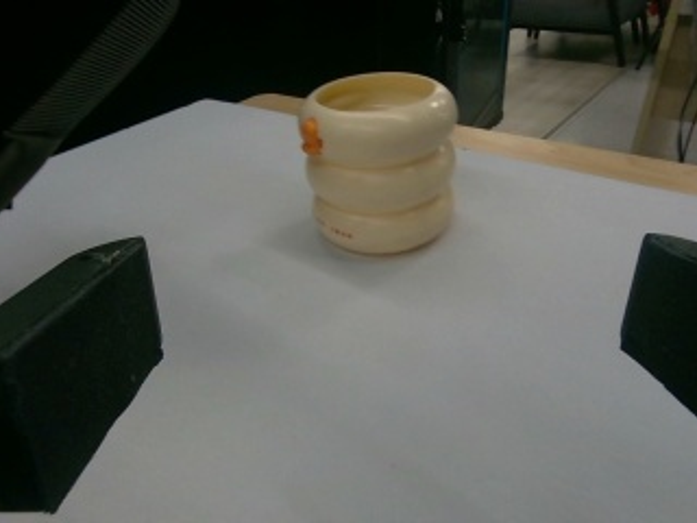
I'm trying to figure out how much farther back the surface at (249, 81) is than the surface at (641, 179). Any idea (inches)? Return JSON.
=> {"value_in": 42.4}
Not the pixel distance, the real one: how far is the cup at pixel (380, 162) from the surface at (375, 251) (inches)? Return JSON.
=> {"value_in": 2.6}
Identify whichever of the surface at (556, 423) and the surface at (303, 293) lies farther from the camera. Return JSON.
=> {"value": "surface at (303, 293)"}
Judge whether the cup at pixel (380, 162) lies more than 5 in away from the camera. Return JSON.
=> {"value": true}
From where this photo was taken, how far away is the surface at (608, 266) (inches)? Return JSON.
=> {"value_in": 11.6}
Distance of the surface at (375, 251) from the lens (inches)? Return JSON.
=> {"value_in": 12.7}
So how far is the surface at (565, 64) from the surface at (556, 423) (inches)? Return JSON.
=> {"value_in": 133.7}
